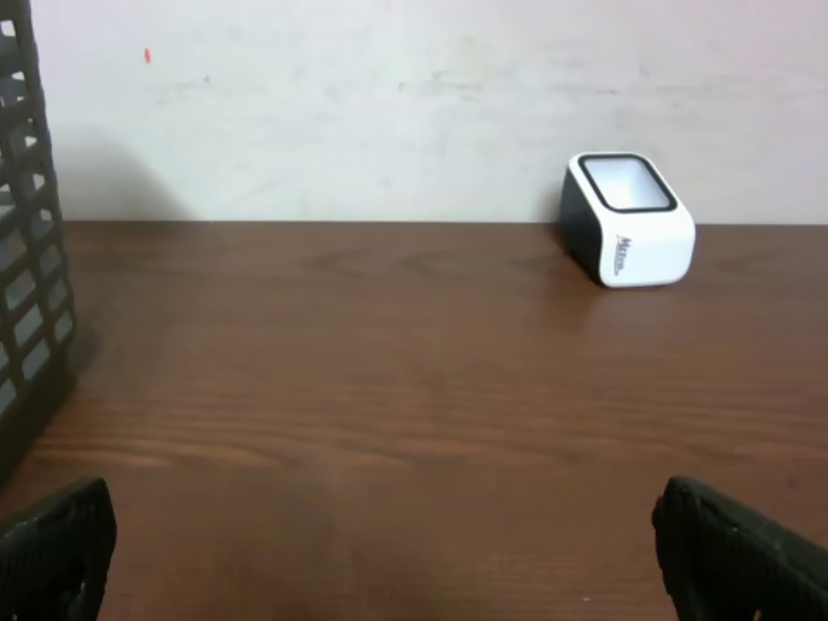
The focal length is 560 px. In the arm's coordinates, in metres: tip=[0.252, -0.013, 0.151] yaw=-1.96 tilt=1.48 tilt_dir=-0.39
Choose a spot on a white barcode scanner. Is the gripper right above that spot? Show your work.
White barcode scanner: pixel (627, 223)
Spot straight below the gripper: below the image
Gap right in the image ≈ 0.212 m
Gap up in the image ≈ 0.381 m
Image right, in the arm's axes = (cos(yaw), sin(yaw)) = (cos(-1.96), sin(-1.96)) = (-0.379, -0.925)
Image up, in the arm's axes = (-sin(yaw), cos(yaw)) = (0.925, -0.379)
Move = gap right · image right + gap up · image up = 0.212 · (-0.379, -0.925) + 0.381 · (0.925, -0.379) = (0.272, -0.340) m
New position = tip + move = (0.252, -0.013) + (0.272, -0.340) = (0.524, -0.353) m
Distance to move = √(0.272² + (-0.340)²) = 0.435 m
Lined up (within 0.02 m)? 0.435 ≥ 0.02, so no
